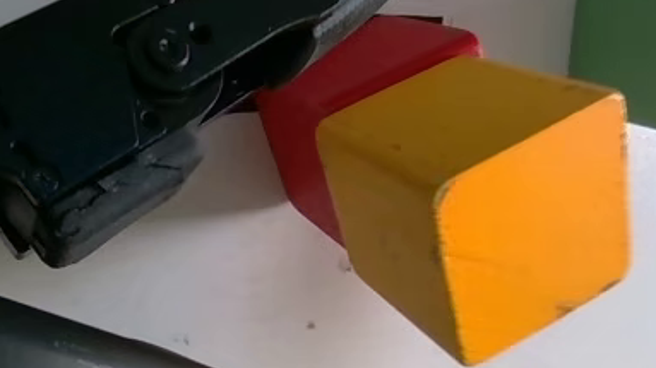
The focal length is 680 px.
the small wooden-looking block near [478, 175] real width (millimetres)	63
which nearer the small wooden-looking block near [478, 175] or the red block near [391, 48]	small wooden-looking block
